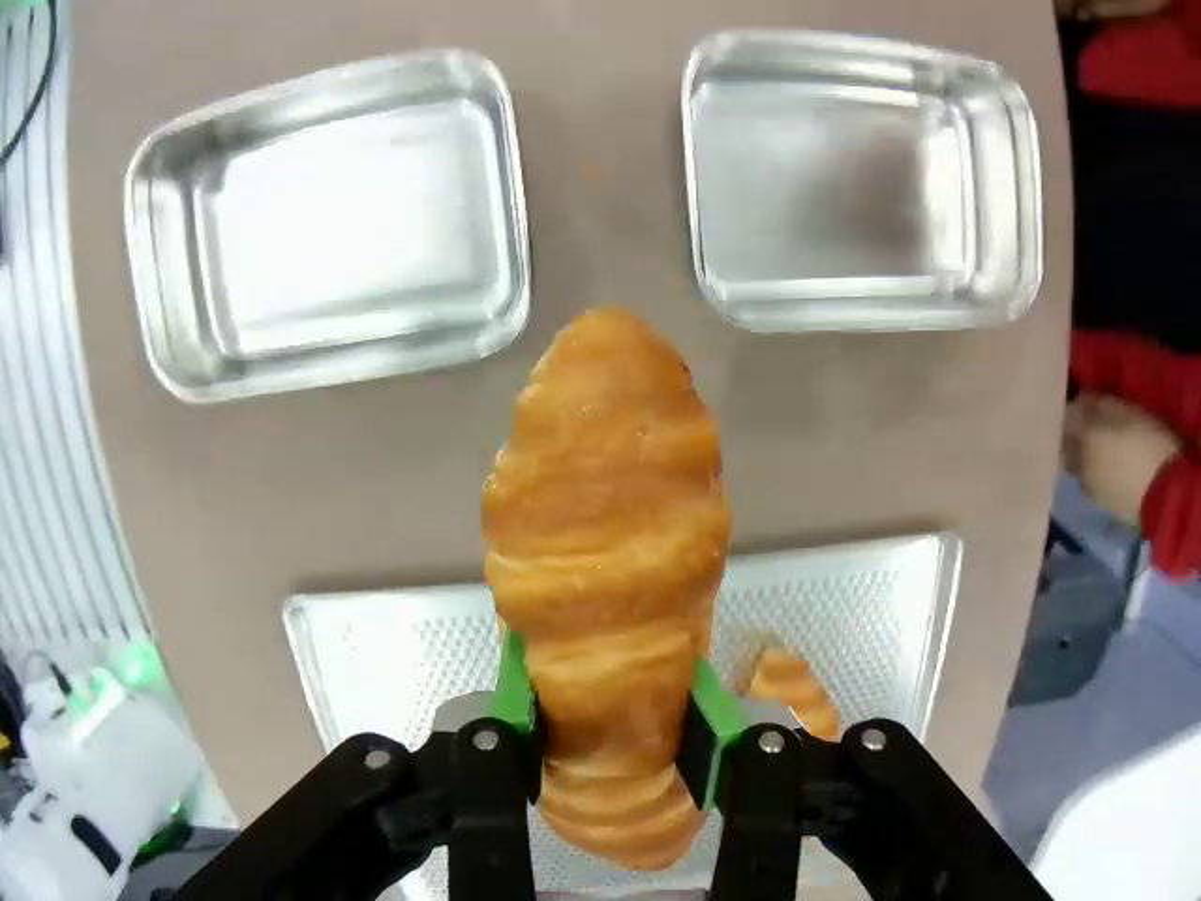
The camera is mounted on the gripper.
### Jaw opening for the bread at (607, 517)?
Around 0.041 meters.

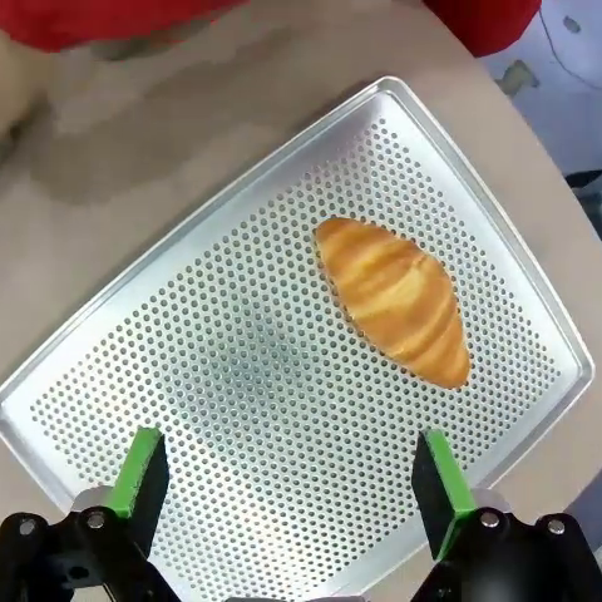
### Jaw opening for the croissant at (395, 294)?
Around 0.064 meters.

